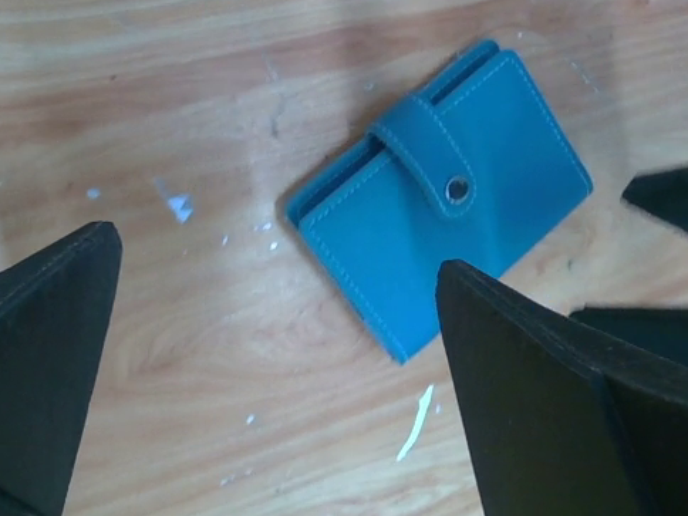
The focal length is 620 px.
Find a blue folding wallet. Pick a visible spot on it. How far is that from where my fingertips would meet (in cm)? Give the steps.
Where the fingertips would meet: at (269, 269), depth ≈ 14.9 cm
Blue folding wallet: at (459, 179), depth ≈ 21.6 cm
Forward = object depth - fingertip depth = 21.6 - 14.9 = 6.7 cm
Right of the fingertips ≈ 6.7 cm
Down from the fingertips ≈ -2.3 cm
Total distance = sqrt(forward^2 + right^2 + down^2) = sqrt(6.7^2 + 6.7^2 + (-2.3)^2) = 9.8 cm
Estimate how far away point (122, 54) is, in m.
0.196
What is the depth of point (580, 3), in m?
0.249
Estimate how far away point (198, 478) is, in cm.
22.7
